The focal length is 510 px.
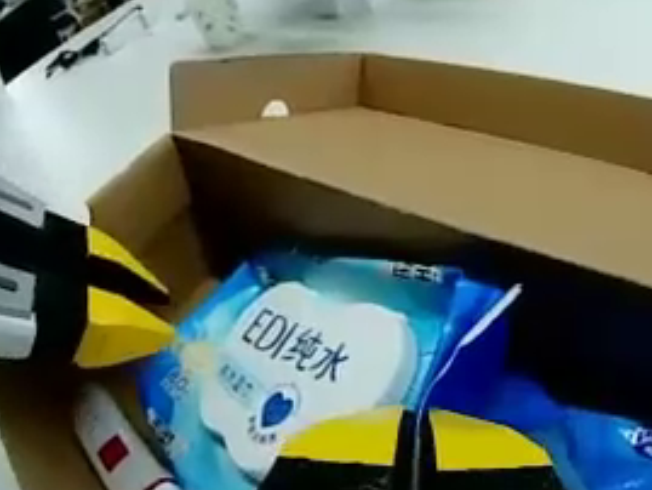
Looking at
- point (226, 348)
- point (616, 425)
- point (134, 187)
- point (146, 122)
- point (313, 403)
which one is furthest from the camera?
point (146, 122)

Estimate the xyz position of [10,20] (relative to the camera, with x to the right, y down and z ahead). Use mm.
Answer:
(-1690, -1053, 2110)

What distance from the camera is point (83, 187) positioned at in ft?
1.584

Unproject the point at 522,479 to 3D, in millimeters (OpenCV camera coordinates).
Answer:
(31, 41, 76)

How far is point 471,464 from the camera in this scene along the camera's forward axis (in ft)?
0.273

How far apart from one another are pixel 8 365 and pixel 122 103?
50.9 centimetres

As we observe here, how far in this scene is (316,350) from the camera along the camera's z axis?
17.2 centimetres

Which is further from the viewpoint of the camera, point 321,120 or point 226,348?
point 321,120

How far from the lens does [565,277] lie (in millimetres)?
126

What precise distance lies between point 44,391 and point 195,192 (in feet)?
0.455

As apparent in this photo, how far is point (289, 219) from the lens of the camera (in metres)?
0.220

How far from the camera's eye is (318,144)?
246 mm

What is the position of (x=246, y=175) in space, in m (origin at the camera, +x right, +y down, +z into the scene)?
(-0.036, -0.030, 0.229)

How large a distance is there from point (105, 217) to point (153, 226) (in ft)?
0.098

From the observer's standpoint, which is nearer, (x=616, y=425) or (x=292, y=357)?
(x=616, y=425)

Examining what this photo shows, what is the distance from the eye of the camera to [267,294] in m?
0.208

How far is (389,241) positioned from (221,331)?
88 millimetres

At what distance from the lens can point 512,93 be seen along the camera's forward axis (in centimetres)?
27.0

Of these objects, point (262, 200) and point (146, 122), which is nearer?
point (262, 200)

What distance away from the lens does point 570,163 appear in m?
0.231

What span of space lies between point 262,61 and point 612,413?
0.264 meters

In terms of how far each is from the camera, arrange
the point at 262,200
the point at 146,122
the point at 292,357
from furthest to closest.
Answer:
the point at 146,122 > the point at 262,200 > the point at 292,357

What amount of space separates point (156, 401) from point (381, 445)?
0.153m
